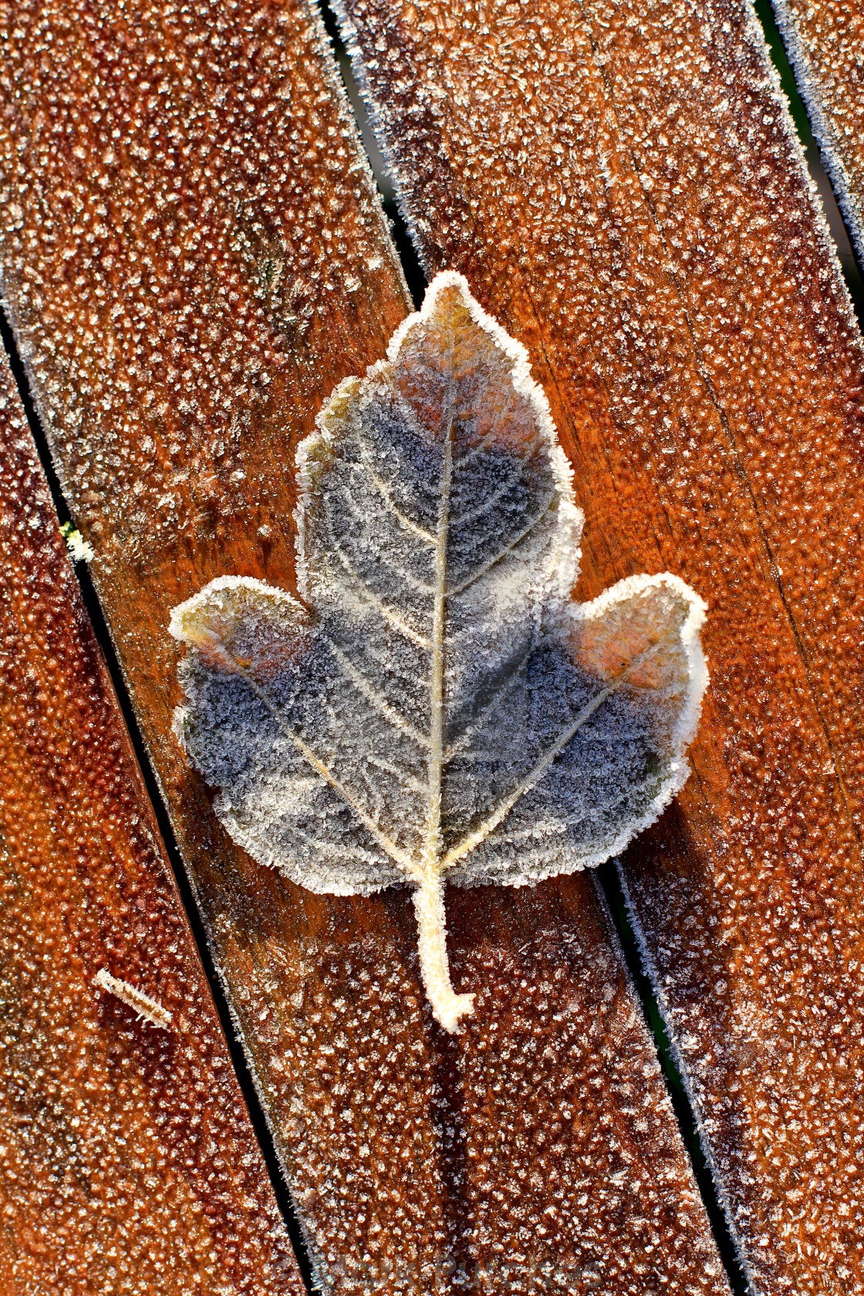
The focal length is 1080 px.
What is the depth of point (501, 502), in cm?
11.5
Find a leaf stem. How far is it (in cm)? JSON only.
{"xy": [437, 954], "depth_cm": 12.0}
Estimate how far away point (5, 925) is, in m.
0.127
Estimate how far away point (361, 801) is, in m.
0.121
